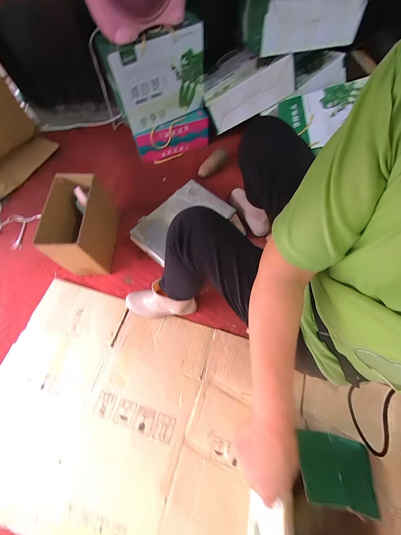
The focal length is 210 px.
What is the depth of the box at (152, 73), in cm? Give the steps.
Edges: (112, 85), (203, 48)
True size ≈ 36.6 cm
Apparent size = √((203 − 112)² + (85 − 48)²) = 98 px
Distance = focal length × true size / apparent size = 210 × 36.6 / 98 = 78.4 cm
